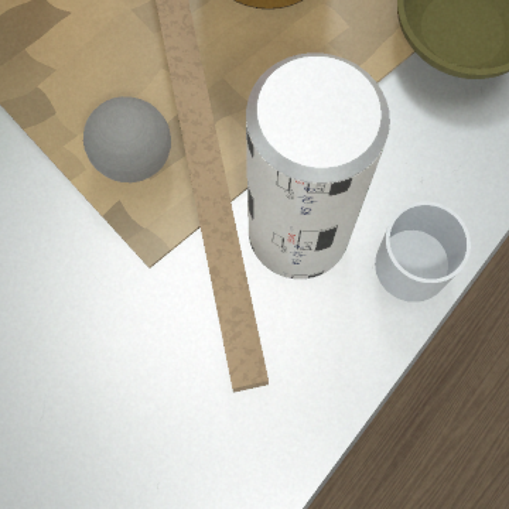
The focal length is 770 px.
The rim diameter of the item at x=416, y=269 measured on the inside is 38 mm.
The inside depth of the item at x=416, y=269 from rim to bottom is 35 mm.
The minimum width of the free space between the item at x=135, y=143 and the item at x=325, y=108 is 48 mm.
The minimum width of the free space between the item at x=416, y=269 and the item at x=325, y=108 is 15 mm.
